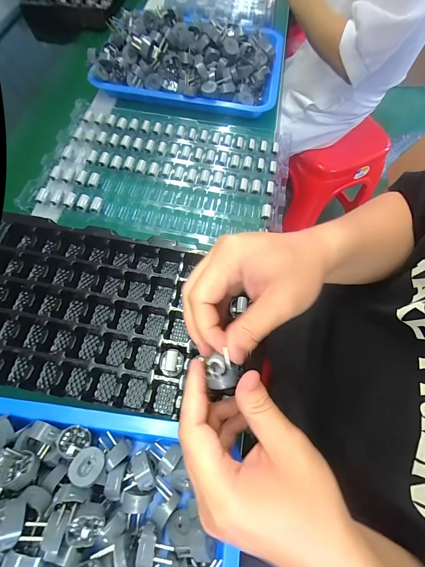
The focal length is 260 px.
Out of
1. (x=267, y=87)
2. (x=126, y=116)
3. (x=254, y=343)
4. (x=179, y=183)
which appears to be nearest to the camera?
(x=254, y=343)

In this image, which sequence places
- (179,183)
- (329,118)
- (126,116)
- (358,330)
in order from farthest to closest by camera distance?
1. (329,118)
2. (126,116)
3. (179,183)
4. (358,330)

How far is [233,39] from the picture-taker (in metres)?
0.44

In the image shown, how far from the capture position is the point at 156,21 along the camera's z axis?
437mm

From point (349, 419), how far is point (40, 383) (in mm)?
332

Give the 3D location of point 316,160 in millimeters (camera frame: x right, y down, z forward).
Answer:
(316, -373, 796)

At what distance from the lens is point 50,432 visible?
0.791 feet

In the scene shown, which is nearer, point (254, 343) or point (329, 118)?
point (254, 343)

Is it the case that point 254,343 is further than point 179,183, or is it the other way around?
point 179,183

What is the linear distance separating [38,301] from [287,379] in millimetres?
310

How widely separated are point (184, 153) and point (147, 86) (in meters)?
0.16

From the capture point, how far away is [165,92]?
44.6cm

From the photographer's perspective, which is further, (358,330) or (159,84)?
(159,84)

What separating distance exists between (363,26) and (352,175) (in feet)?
1.31

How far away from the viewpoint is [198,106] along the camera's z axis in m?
0.46

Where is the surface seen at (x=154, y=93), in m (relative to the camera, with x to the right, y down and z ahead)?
(-0.100, -0.324, 0.449)

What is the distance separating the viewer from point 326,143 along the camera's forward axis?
0.78 m

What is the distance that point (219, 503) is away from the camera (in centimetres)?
14.8

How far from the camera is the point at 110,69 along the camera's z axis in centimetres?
45.6

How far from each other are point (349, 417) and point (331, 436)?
0.03m

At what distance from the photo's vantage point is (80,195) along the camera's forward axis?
374 mm

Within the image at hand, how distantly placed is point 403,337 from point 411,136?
118.8 centimetres

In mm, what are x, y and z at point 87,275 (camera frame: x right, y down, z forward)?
(-162, -11, 340)
